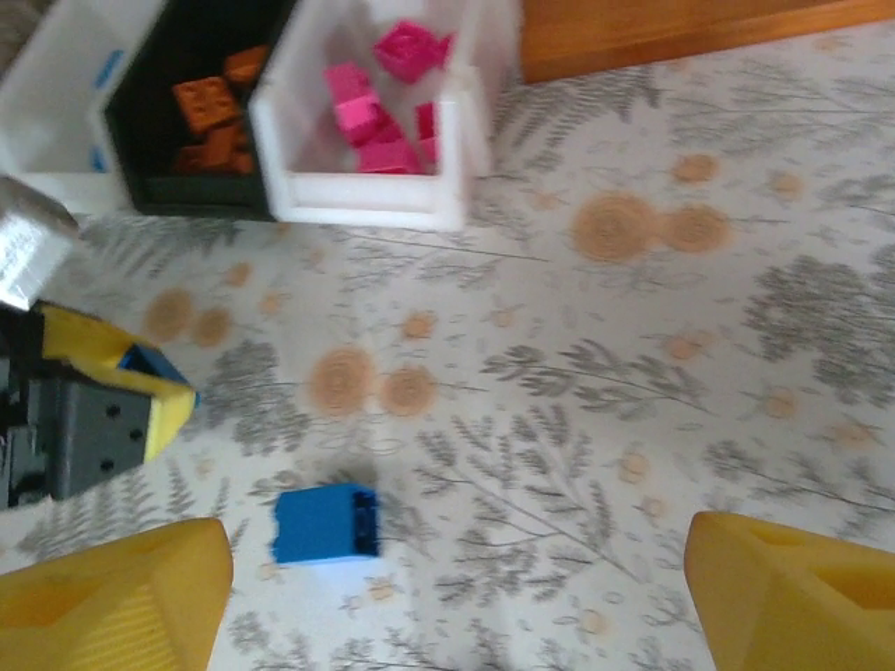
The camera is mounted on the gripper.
Q1. Tell me whether the black bin at column 196, row 189 needs to go down or up in the image to reach the loose blue brick at column 325, row 524.
A1. Down.

Q2. which way would the black bin at column 196, row 189 have to go, left or right, to be in the middle of the frame horizontally?
A2. Right.

Q3. Does the loose blue brick at column 325, row 524 come in narrower than 8 centimeters?
A3. Yes.

